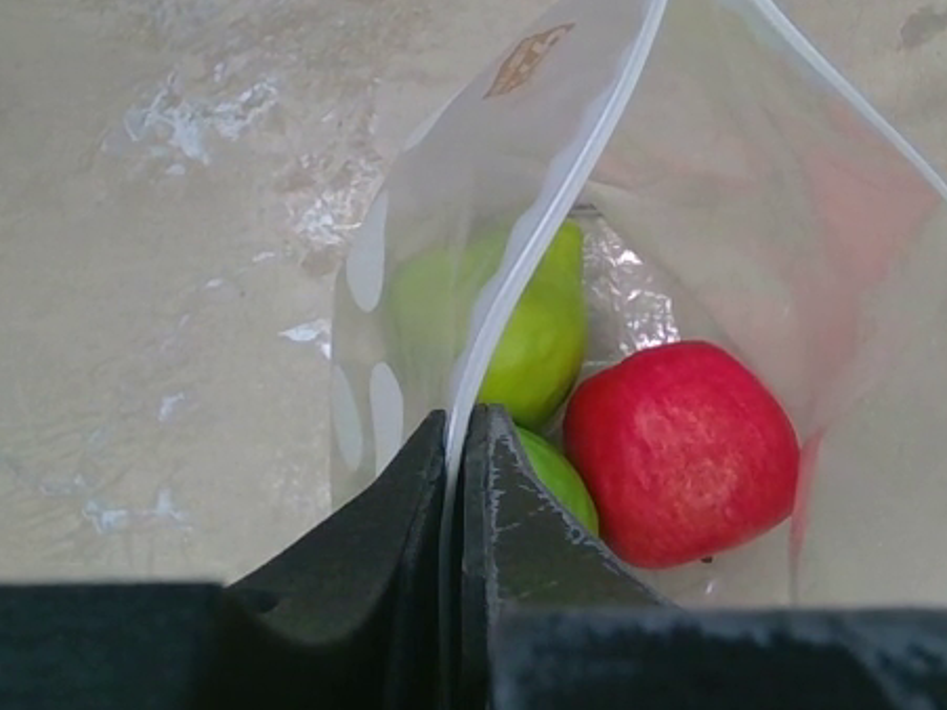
Which way does the red fruit at (679, 433) travel if it's shoved outward, away from the photo's middle, right or left?
(A) left
(B) right
=> (B)
For someone facing the lens head-on, which arm, left or right, would have to reach across their body to touch the red fruit at (679, 433)?
(A) left
(B) right
=> (B)
